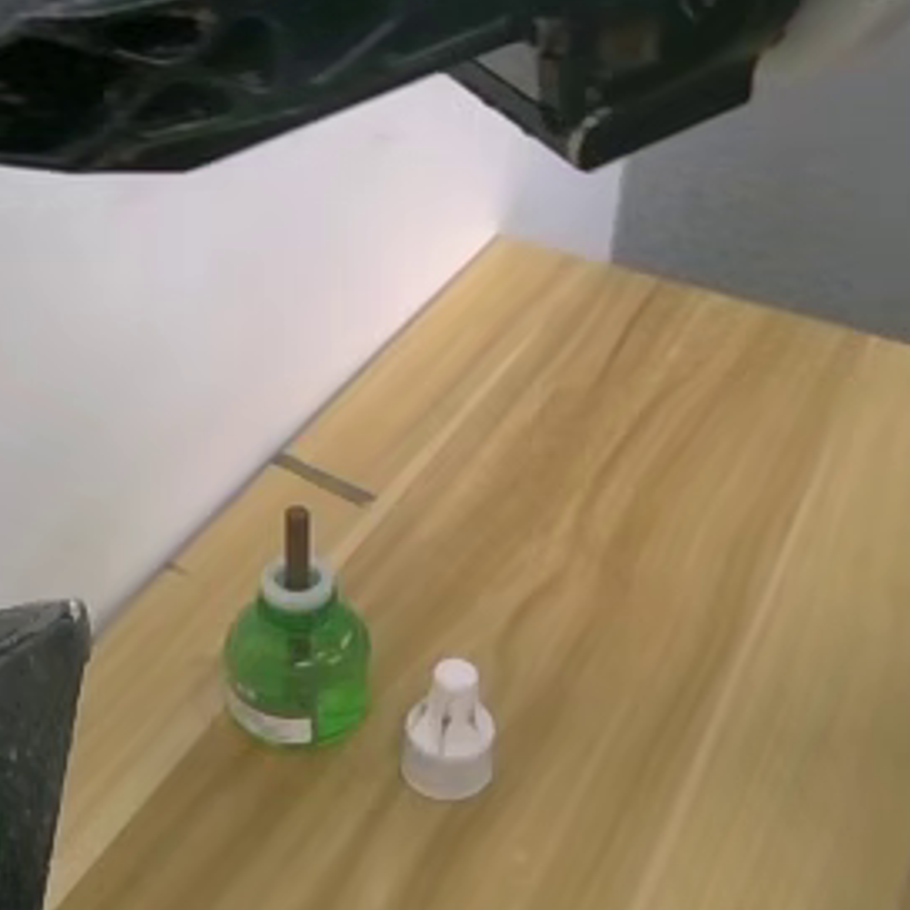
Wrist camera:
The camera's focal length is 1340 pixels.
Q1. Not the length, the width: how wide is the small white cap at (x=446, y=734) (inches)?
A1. It measures about 1.1 in.

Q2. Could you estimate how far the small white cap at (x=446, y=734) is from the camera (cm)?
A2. 38.9 cm or so.

